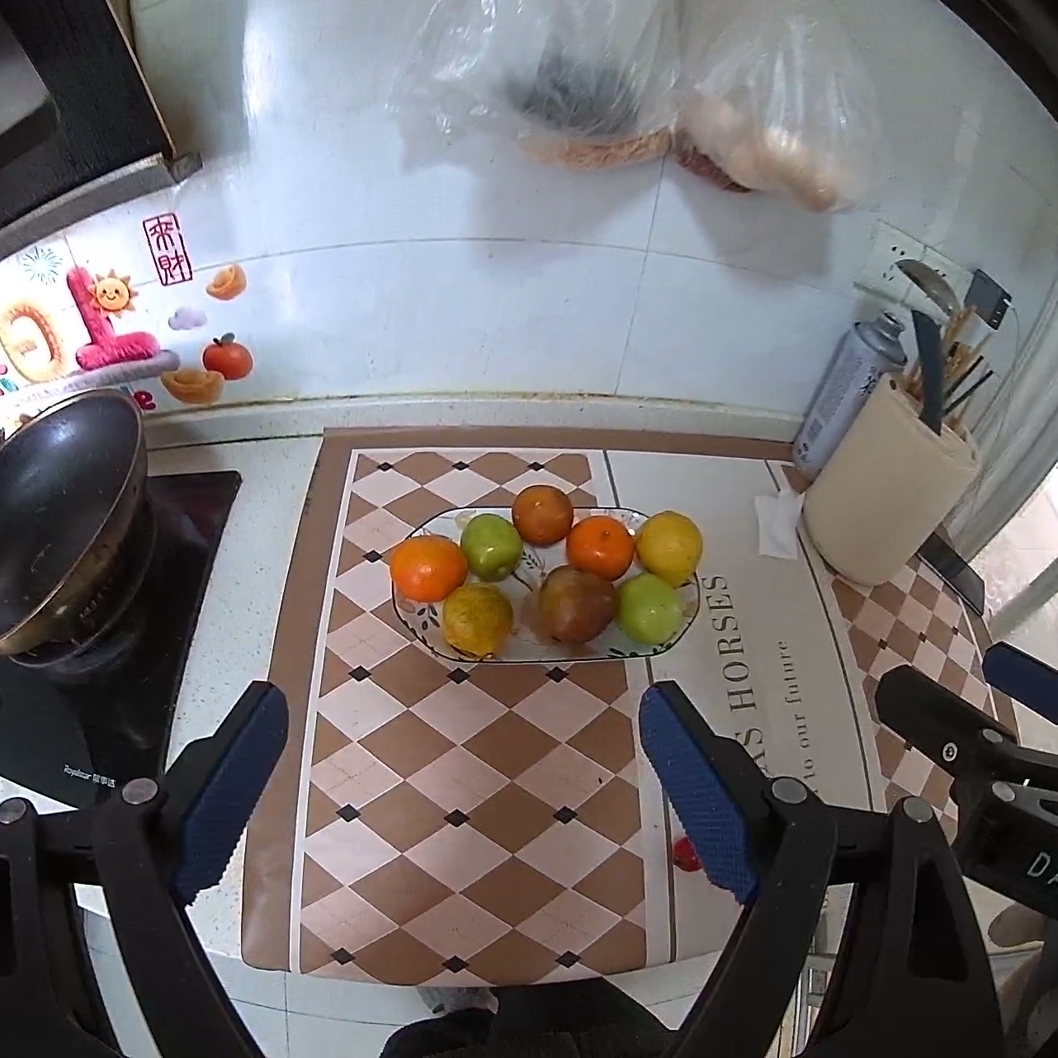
For someone standing behind the camera and facing the same way, is the black wok near (x=42, y=519) to their right or left of the spray can near (x=871, y=351)? -> left
The black wok near (x=42, y=519) would end up on which side, right or left, if the picture were turned through 360°? -> left
If the green apple near (x=491, y=541) were shoved straight toward the spray can near (x=871, y=351), which way would it slide in the camera's view, right or left? -> right
